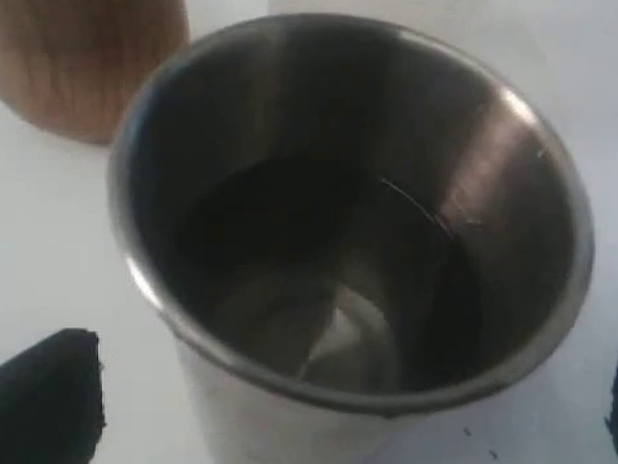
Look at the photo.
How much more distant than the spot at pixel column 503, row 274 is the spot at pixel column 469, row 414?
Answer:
approximately 3.8 inches
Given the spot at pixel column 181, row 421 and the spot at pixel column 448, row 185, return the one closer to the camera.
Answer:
the spot at pixel column 448, row 185
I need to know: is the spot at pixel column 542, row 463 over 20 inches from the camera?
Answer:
nope
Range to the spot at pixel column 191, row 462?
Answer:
approximately 8.8 inches
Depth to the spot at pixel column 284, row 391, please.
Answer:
approximately 4.1 inches
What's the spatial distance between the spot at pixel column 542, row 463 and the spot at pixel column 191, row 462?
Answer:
approximately 4.8 inches
